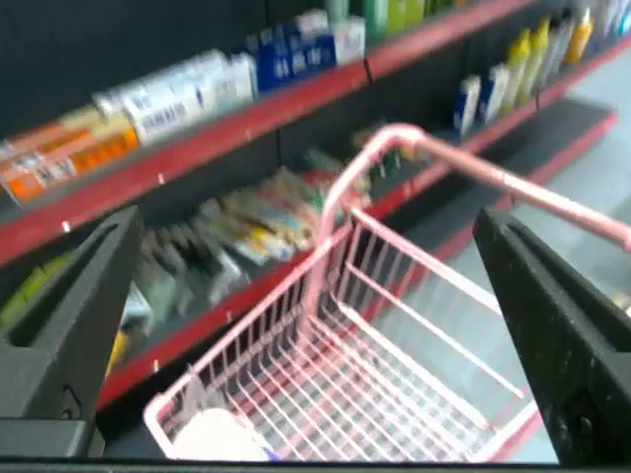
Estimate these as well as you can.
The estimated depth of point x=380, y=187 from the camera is 45.5 inches.
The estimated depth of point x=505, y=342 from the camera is 58.7 inches.
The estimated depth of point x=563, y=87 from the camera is 63.0 inches.
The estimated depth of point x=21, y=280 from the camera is 34.8 inches.
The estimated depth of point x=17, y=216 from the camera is 20.5 inches.
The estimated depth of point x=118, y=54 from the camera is 31.3 inches.
